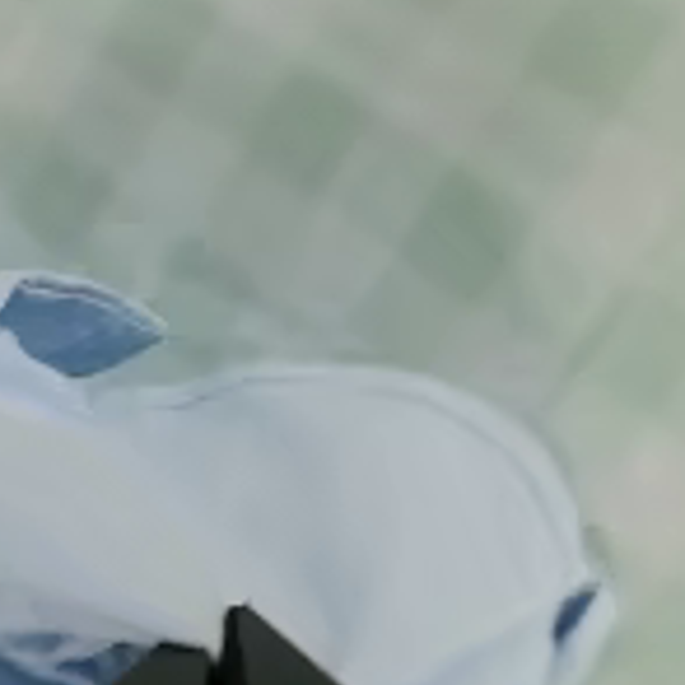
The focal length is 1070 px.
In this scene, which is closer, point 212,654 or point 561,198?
point 212,654

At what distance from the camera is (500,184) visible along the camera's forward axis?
427 millimetres

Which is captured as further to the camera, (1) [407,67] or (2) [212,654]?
(1) [407,67]

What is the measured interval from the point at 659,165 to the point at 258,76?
0.520 ft

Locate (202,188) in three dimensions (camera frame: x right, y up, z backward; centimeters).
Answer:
(-5.8, 6.4, -44.4)

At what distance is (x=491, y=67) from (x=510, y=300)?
8.9 cm

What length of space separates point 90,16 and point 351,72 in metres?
0.11

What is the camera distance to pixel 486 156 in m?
0.43

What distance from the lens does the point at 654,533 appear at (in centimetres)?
41.4

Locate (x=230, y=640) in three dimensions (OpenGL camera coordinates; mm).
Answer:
(-18, -50, -174)

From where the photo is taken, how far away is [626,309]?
418 millimetres

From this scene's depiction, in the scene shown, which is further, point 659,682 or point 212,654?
point 659,682

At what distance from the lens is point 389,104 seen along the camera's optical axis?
1.430 feet

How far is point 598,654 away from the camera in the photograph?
41.5 cm

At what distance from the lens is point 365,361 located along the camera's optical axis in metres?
0.43

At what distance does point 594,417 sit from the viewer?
0.42 meters

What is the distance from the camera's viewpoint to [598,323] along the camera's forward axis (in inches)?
16.50

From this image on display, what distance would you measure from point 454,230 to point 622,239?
0.201ft

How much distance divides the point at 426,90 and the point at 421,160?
2.7cm

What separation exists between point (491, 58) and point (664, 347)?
127mm

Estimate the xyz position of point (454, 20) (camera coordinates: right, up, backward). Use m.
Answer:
(0.042, 0.122, -0.428)
